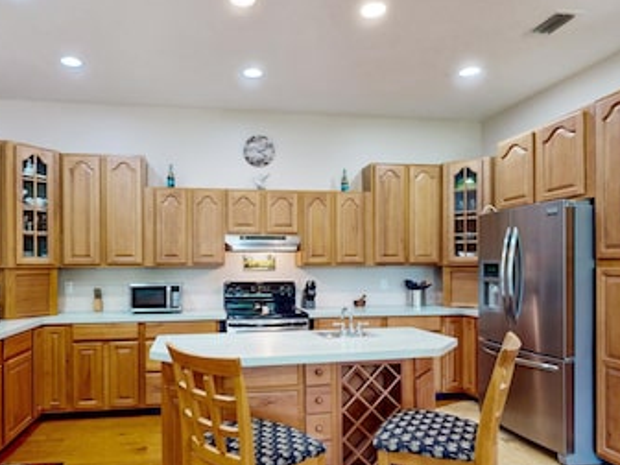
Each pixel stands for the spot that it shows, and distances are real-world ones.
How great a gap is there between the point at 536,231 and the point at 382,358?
5.88ft

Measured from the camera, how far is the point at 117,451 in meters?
3.15

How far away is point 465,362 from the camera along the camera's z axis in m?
4.67

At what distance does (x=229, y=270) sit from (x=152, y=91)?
1897mm

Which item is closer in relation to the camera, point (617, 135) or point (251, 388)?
point (251, 388)

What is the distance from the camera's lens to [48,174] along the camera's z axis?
4042 mm

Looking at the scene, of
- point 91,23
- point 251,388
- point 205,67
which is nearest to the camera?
point 251,388

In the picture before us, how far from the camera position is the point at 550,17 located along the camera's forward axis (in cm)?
330

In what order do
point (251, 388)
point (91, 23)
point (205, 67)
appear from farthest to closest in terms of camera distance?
point (205, 67), point (91, 23), point (251, 388)

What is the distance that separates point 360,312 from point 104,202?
8.94ft

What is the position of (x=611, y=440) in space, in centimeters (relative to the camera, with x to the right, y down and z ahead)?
(189, 133, 303)

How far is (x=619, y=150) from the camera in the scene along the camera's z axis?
305 cm

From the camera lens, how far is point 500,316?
3748mm

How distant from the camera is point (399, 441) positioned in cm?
195

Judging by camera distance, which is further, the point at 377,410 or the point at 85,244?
the point at 85,244

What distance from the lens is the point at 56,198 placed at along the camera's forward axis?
4085 millimetres

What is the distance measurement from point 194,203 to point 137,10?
1907 mm

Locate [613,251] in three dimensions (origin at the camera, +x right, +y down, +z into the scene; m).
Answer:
(1.87, 0.14, 3.07)

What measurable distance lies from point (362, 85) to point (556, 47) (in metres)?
1.50

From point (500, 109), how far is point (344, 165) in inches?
69.2

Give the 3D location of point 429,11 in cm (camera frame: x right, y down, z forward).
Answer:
(73, -140, 314)

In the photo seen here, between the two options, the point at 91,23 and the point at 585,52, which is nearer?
the point at 91,23

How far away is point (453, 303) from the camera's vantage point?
4.99 m
